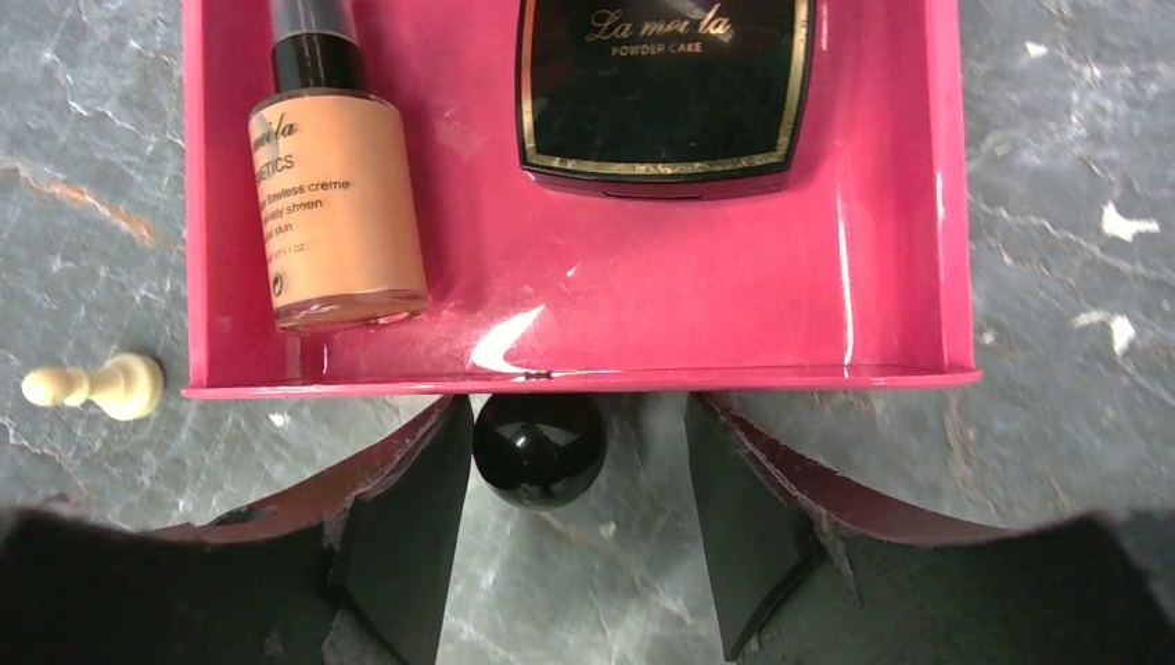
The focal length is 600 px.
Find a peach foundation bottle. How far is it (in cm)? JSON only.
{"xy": [340, 208], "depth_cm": 13.6}
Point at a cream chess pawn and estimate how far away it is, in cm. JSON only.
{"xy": [93, 388], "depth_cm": 17.9}
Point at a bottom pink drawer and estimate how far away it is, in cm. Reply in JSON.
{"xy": [622, 276], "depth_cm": 15.7}
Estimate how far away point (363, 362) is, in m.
0.17
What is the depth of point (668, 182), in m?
0.13
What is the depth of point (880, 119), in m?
0.14
